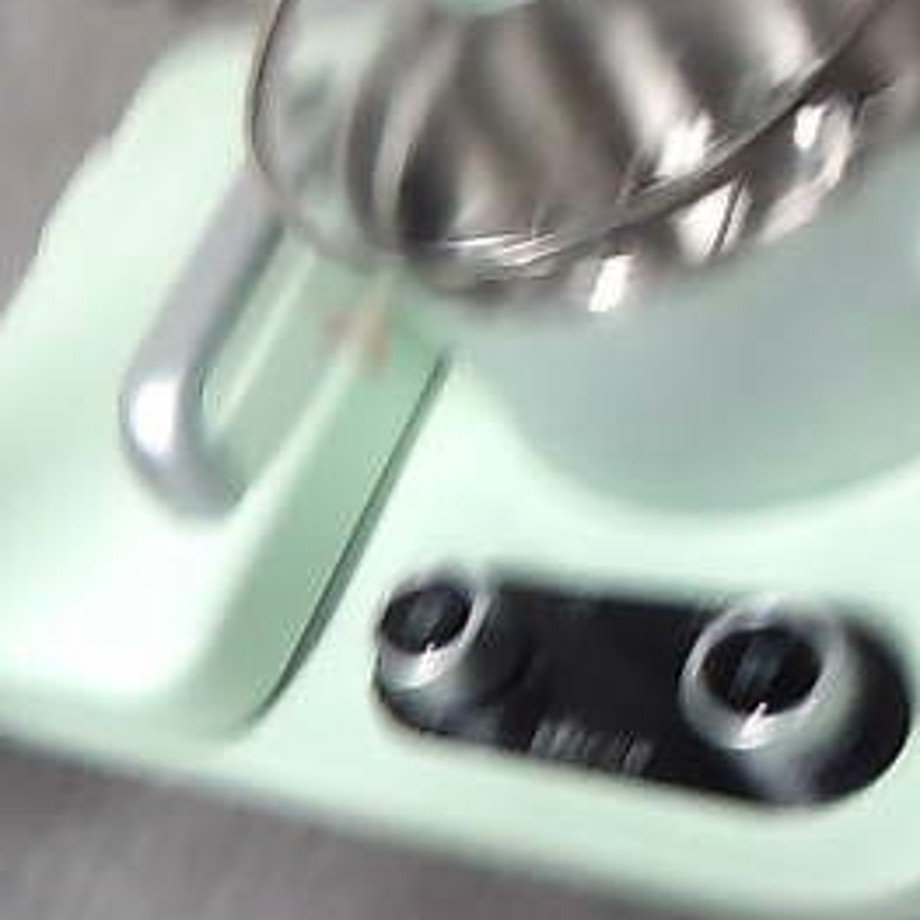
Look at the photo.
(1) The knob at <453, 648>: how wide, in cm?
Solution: About 3.5cm.
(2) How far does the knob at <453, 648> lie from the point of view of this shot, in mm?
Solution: Depth: 364mm.
